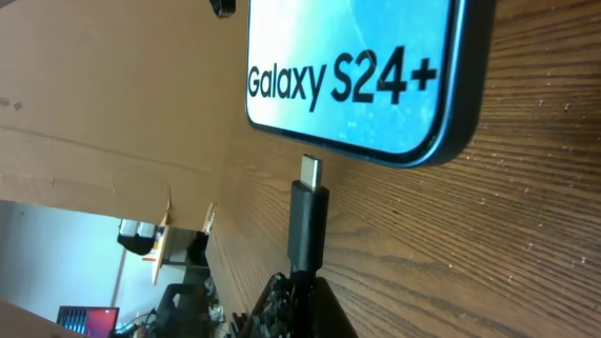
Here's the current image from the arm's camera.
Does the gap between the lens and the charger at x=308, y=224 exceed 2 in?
Yep
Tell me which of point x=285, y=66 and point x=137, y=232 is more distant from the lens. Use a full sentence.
Checking point x=285, y=66 against point x=137, y=232, the farther from the camera turns out to be point x=137, y=232.
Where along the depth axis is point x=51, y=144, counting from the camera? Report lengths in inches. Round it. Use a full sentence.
From the lens, point x=51, y=144 is about 28 in away.
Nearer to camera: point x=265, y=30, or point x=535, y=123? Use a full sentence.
Looking at point x=265, y=30 and point x=535, y=123, what sits nearer the lens is point x=265, y=30.
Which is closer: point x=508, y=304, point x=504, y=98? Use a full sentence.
Looking at point x=508, y=304 and point x=504, y=98, what sits nearer the lens is point x=508, y=304.
